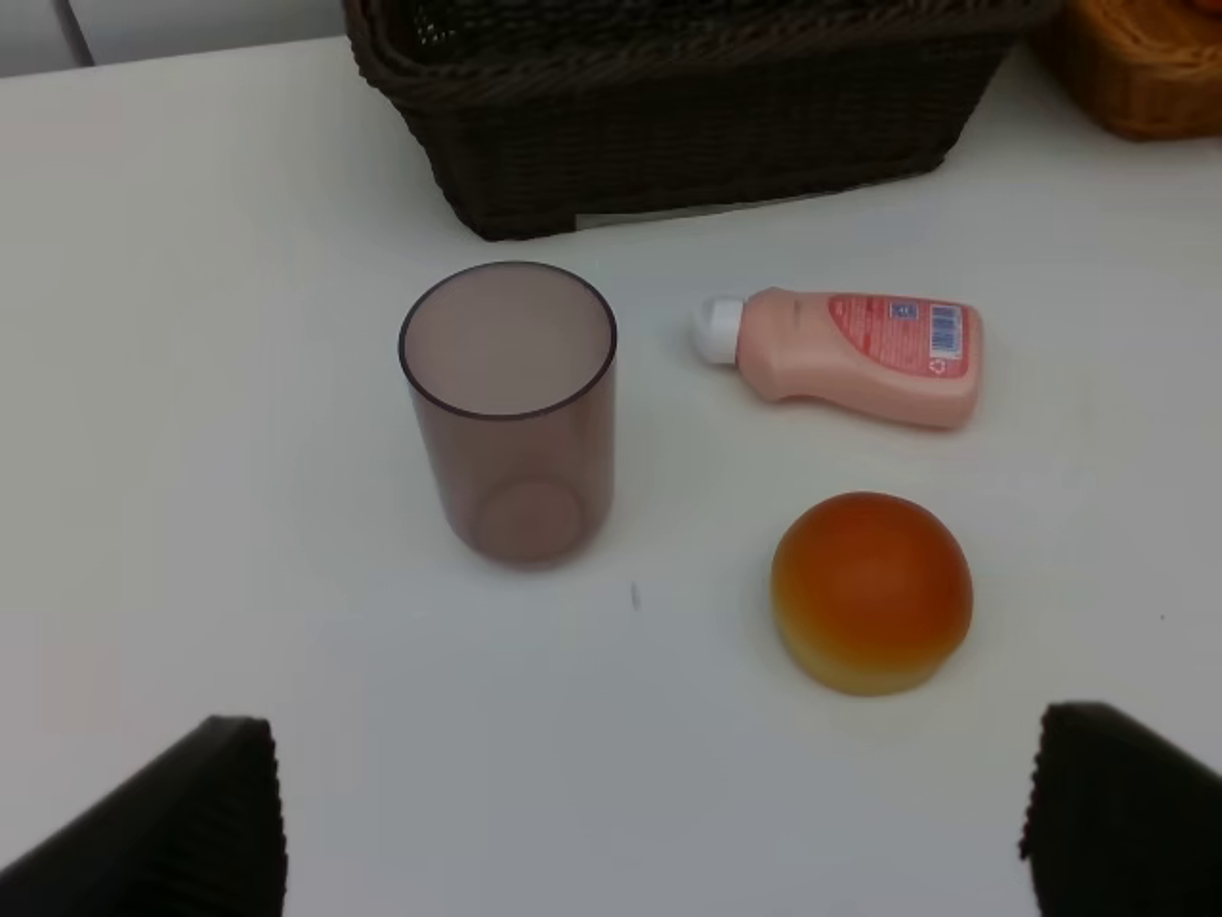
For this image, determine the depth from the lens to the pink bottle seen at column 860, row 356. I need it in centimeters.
Depth: 45 centimeters.
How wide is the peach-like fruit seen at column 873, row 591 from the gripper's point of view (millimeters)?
Best guess: 66 millimeters.
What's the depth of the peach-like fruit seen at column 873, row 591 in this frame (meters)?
I'd estimate 0.37 meters.
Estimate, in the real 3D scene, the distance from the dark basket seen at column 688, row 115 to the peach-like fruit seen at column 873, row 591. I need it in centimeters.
roughly 22 centimeters
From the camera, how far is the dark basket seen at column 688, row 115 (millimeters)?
482 millimeters from the camera.
